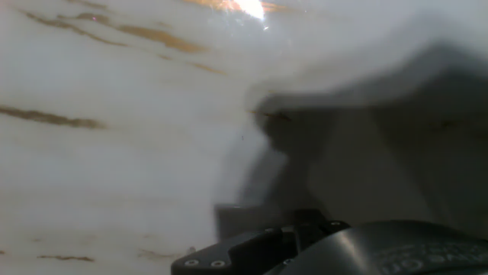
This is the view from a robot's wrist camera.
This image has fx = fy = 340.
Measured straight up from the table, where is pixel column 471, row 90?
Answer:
0.0 inches
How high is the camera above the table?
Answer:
8.0 inches
